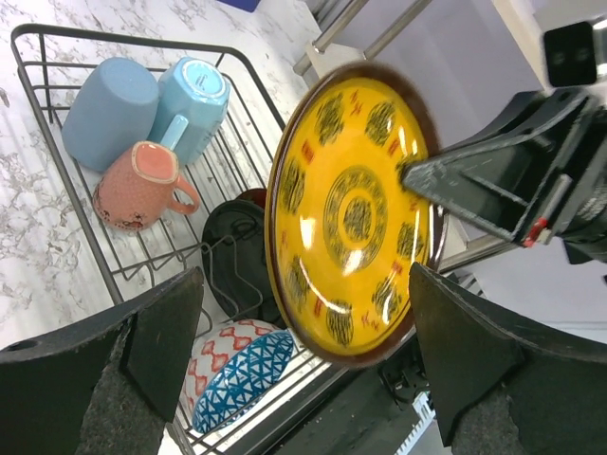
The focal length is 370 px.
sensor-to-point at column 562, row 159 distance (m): 0.224
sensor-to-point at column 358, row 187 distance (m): 0.194
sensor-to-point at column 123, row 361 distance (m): 0.086
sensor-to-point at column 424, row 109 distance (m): 0.208
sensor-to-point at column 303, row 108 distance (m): 0.144
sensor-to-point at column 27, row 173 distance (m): 0.371
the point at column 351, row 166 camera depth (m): 0.189
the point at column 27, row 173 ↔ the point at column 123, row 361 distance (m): 0.384
